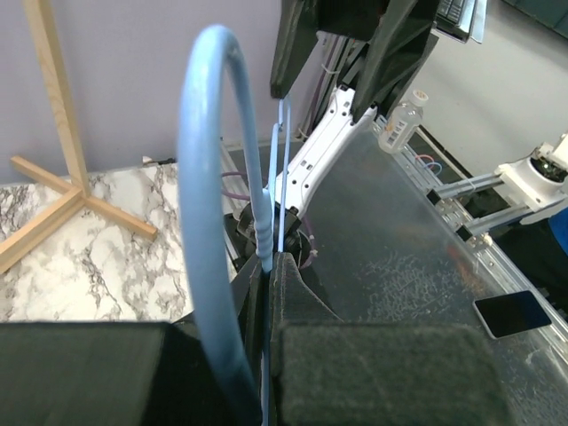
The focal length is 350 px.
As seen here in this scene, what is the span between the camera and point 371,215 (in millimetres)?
749

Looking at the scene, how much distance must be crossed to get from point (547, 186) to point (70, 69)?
3.456 feet

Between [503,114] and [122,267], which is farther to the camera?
[503,114]

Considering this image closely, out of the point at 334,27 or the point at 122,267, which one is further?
the point at 122,267

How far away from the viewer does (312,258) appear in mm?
633

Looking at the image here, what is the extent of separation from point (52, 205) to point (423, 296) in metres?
0.643

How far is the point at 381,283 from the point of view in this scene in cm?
64.3

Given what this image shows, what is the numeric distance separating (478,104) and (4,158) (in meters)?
2.409

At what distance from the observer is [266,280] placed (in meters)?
0.115

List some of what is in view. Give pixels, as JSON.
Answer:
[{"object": "light blue hanger", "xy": [266, 240]}]

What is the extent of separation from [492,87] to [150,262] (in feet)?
7.518

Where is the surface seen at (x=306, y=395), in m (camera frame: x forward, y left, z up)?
(0.029, -0.002, -0.015)

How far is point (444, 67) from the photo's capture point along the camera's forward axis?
90.94 inches

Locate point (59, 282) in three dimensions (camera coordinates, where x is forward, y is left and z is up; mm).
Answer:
(490, 325, -92)

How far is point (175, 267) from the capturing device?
1.813 ft

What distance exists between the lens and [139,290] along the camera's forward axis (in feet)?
1.689

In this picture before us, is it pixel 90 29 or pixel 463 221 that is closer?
pixel 90 29

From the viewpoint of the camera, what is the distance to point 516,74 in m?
1.961
